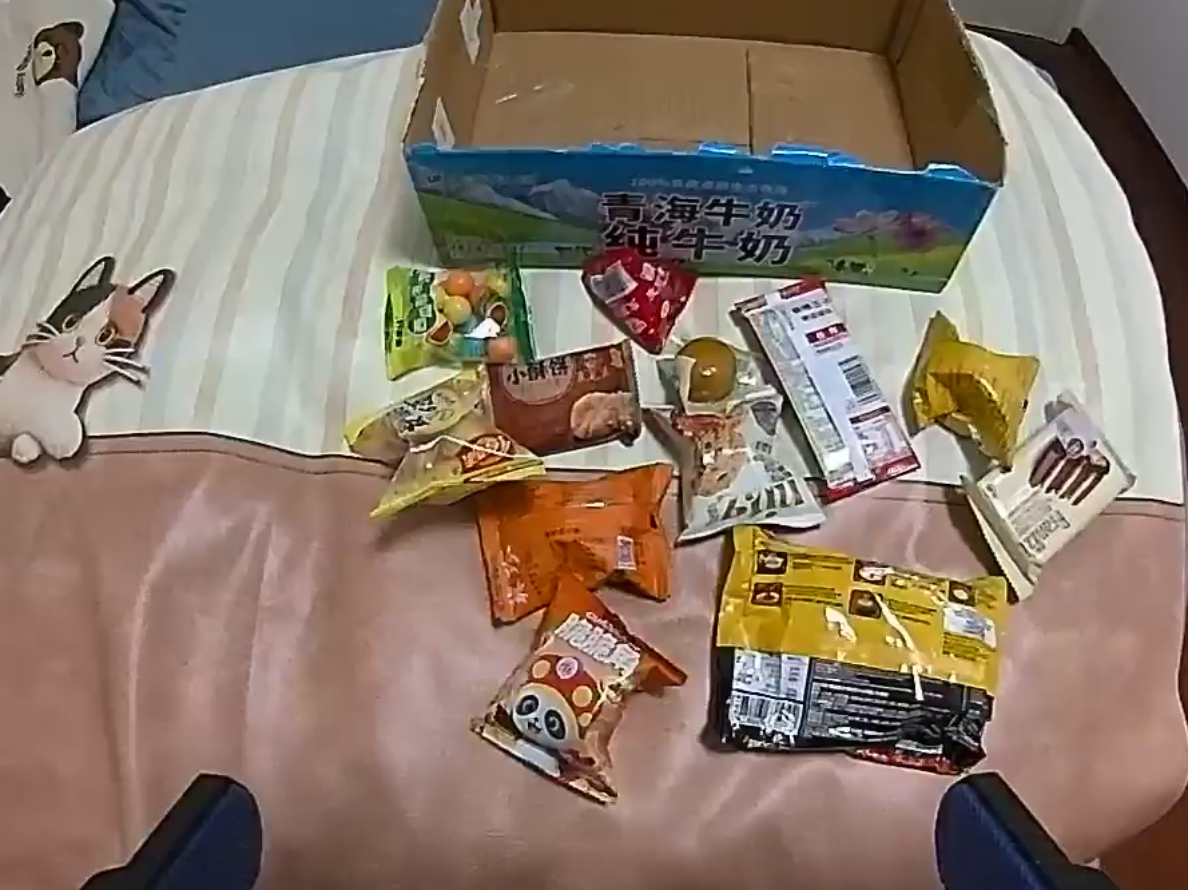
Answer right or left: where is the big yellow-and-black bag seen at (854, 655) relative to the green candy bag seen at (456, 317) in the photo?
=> Right
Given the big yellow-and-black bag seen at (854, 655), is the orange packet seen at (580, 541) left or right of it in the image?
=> Left
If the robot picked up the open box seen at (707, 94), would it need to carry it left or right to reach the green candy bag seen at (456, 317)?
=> Left
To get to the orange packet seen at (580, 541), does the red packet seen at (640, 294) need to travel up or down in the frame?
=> Down
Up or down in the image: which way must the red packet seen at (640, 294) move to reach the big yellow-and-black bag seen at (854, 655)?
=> Down
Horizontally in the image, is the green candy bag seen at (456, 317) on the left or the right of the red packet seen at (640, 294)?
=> Left
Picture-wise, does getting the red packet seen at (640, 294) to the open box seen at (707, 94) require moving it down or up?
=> Up
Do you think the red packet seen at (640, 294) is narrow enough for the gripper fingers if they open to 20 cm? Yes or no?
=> Yes
